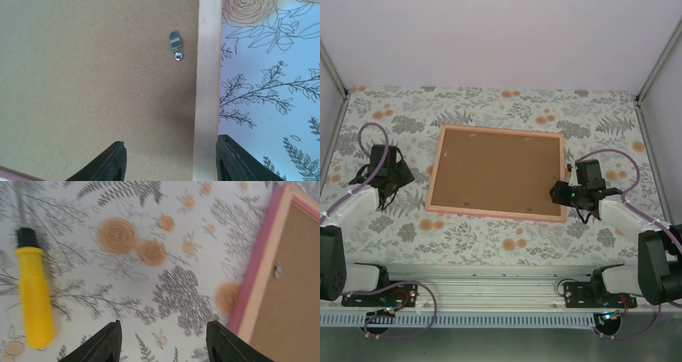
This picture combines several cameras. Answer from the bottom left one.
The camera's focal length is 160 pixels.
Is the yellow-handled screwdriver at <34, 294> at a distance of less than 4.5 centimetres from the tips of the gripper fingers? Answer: no
